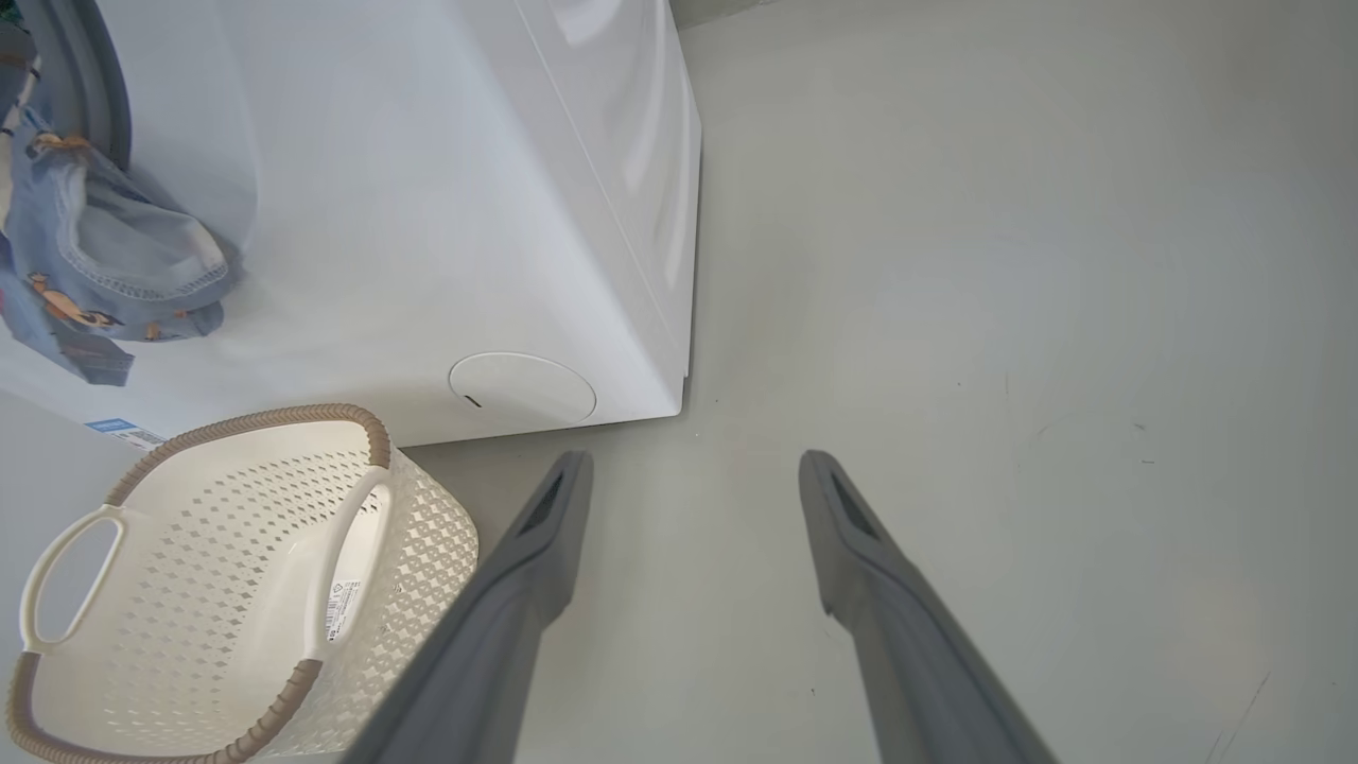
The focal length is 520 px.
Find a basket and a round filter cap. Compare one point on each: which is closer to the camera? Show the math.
Basket: pixel (212, 573), depth: about 42.4 cm
Round filter cap: pixel (521, 387), depth: about 37.7 cm
Comparison: 37.7 < 42.4
Answer: round filter cap
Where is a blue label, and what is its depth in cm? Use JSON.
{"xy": [121, 430], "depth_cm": 45.7}
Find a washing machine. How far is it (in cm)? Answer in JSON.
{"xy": [424, 212], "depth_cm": 24.3}
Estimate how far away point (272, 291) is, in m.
0.295
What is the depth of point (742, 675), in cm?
31.1
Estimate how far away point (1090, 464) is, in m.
0.312
